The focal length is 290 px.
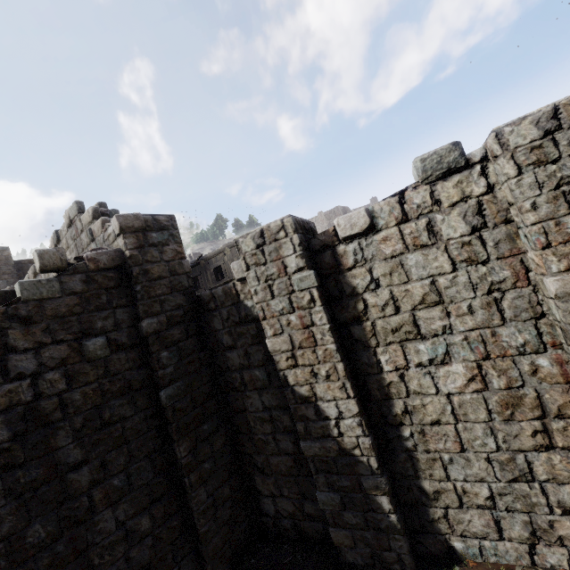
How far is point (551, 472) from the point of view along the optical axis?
13.5ft

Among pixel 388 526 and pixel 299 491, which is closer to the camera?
pixel 388 526

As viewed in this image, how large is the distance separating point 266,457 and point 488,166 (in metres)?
6.71

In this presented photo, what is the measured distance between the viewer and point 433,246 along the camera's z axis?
176 inches

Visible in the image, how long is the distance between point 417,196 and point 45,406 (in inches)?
268

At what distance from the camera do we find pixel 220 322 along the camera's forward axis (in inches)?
251

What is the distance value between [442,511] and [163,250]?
7.22 m

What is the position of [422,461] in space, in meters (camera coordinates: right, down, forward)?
(2.33, 3.00, 4.85)

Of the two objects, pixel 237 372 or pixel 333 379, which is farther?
pixel 237 372

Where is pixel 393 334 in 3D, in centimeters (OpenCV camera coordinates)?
(185, 83, 484)

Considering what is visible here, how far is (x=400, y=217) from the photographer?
4622 mm

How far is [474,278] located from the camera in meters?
4.29

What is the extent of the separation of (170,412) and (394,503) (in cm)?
437

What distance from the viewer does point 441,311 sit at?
178 inches

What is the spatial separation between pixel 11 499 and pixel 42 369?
179 centimetres

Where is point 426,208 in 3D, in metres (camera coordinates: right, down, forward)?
(2.22, -1.20, 4.46)

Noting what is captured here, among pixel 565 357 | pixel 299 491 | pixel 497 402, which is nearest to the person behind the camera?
pixel 565 357

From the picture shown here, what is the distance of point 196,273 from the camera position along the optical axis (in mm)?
18898

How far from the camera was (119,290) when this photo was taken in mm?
5781

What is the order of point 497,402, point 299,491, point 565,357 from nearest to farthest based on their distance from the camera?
point 565,357 < point 497,402 < point 299,491

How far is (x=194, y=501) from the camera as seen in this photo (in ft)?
18.4

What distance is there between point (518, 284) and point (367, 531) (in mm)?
4780

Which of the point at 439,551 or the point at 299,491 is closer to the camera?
the point at 439,551
